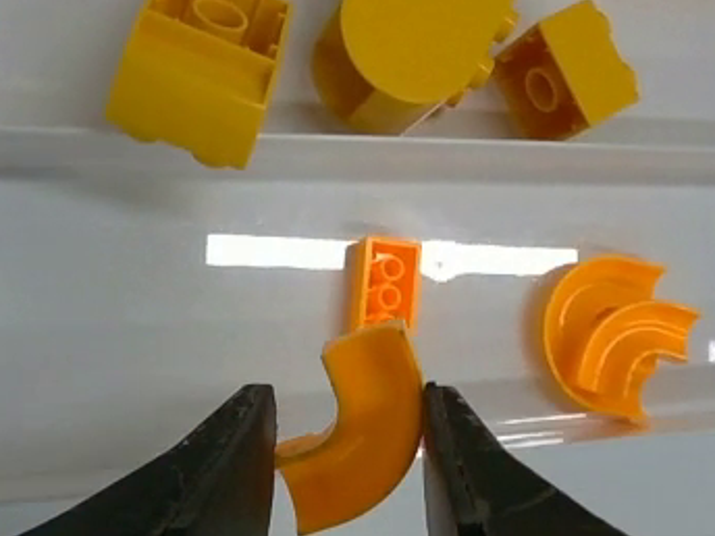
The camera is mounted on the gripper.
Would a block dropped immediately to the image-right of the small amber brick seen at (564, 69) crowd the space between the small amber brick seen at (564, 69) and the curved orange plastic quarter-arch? no
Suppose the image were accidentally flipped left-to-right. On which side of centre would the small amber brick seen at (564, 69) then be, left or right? left
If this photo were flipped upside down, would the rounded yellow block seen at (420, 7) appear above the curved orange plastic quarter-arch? no
